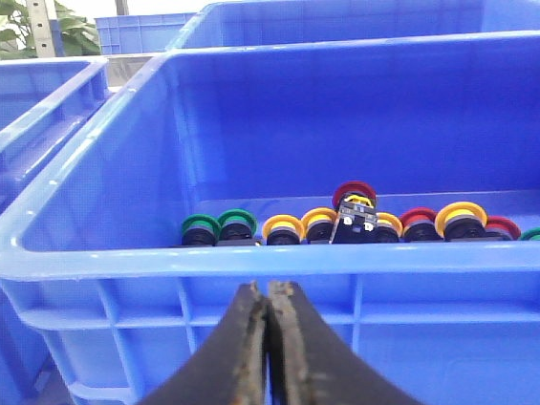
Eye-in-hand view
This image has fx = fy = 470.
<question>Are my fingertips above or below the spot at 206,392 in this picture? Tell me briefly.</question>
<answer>In the picture, the fingertips are above the spot at 206,392.</answer>
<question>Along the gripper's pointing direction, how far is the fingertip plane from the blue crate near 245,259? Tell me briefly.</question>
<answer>The approach depth from the fingertips to the blue crate near 245,259 is about 2.2 inches.</answer>
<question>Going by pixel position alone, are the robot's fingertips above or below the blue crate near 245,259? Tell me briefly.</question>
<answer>The robot's fingertips appear below the blue crate near 245,259 in the image.</answer>
